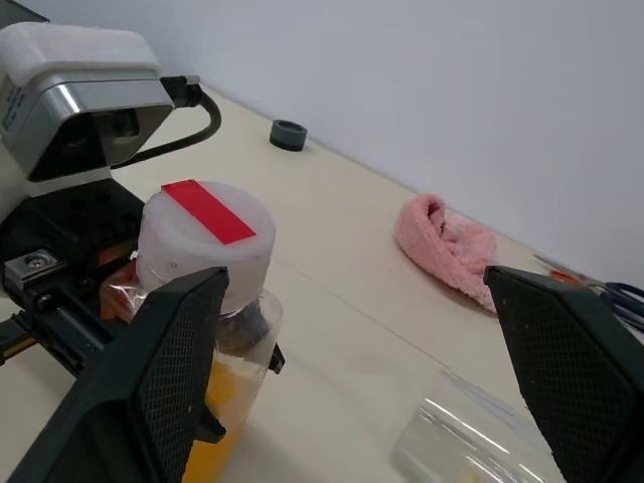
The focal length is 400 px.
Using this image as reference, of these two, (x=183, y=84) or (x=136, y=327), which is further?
(x=183, y=84)

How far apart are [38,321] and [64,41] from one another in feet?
0.28

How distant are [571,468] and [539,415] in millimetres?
10

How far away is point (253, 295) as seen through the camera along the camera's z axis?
0.13 meters

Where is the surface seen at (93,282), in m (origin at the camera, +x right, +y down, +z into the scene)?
(-0.080, 0.013, 0.139)

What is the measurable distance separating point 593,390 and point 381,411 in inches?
9.43

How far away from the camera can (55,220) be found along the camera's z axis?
5.32 inches

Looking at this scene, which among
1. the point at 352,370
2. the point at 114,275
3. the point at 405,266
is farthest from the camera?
the point at 405,266

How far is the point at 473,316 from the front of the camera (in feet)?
1.39

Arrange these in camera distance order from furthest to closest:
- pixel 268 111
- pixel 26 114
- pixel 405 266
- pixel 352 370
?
pixel 268 111 → pixel 405 266 → pixel 352 370 → pixel 26 114

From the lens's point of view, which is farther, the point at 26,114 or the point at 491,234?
the point at 491,234

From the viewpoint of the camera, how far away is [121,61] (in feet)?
0.40

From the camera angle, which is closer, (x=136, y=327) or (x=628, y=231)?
(x=136, y=327)

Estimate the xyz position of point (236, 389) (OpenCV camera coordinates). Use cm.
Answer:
(-2.9, 5.1, 13.8)

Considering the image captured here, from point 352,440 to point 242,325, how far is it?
0.17 metres

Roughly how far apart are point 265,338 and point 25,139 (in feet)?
0.31

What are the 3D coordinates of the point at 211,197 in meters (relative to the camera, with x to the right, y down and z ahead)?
(-0.035, -0.015, 0.129)

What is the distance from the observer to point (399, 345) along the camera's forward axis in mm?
350

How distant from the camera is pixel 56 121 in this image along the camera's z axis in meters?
0.11

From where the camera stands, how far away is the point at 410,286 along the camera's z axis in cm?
43.6

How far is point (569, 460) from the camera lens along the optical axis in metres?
0.07

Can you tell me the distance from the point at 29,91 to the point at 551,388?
144 mm

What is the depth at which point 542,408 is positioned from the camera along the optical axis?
0.08 metres
